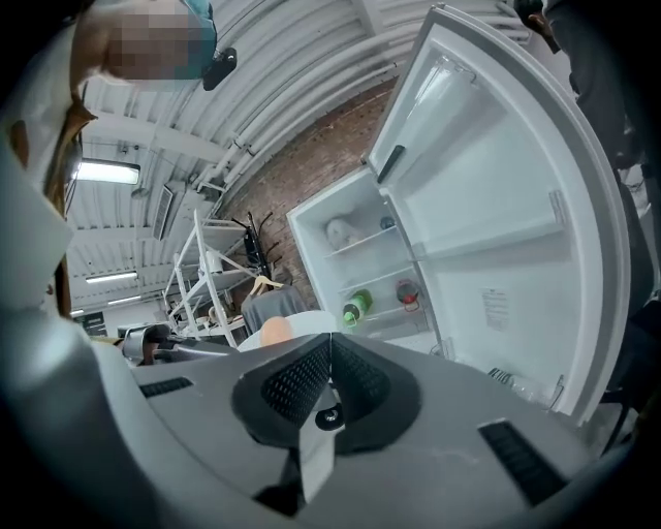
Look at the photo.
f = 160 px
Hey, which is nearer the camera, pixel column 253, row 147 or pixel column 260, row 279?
Pixel column 260, row 279.
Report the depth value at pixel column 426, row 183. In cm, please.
30.7 cm.
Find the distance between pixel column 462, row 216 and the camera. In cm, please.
25.5 cm.
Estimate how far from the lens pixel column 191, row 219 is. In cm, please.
172.5 cm.
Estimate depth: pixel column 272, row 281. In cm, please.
95.2 cm.
